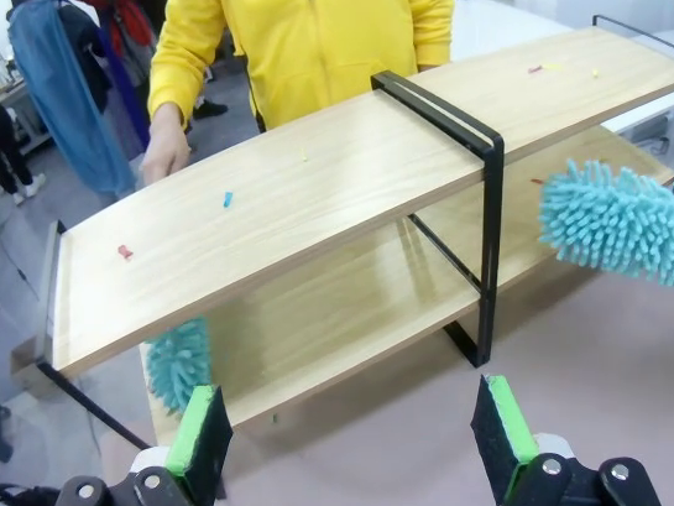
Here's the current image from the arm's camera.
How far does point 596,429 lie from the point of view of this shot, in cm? Approximately 48.9 centimetres.
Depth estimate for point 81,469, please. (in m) Approximately 1.408 metres.
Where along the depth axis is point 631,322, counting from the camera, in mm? Approximately 579 millimetres.
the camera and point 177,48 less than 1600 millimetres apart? Yes.
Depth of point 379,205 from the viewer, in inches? Approximately 13.9 inches.
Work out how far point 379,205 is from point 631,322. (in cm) Approximately 49.4 centimetres.
